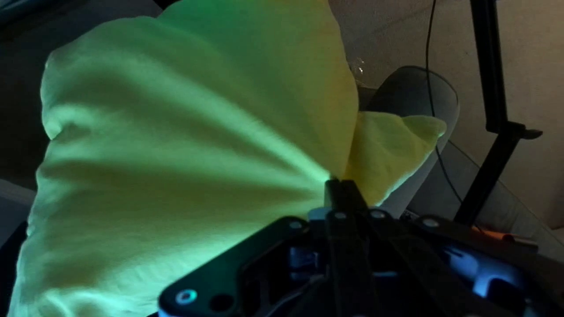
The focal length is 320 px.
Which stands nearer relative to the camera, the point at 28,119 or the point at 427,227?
the point at 427,227

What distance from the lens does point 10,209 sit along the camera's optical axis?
3.714 ft

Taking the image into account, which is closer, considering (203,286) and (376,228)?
(203,286)

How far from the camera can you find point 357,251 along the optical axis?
97 millimetres

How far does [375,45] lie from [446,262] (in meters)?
1.764

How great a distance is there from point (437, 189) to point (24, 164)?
154.1 centimetres

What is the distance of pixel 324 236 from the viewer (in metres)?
0.120

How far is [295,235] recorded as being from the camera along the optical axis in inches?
4.48

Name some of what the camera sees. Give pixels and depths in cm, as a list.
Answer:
- black bracket [495, 88]: 48.5 cm

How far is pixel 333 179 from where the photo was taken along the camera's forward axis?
0.550ft

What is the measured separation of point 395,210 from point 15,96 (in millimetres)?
1294

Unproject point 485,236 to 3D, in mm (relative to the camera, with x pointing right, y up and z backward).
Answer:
(70, -26, -112)

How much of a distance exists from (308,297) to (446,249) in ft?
0.182

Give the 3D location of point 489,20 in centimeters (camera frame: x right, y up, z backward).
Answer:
(27.6, 18.8, -43.5)

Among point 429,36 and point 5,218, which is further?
point 429,36

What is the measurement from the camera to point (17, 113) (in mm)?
1123

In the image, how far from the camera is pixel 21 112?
3.688 ft

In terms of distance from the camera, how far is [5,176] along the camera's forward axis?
1164mm
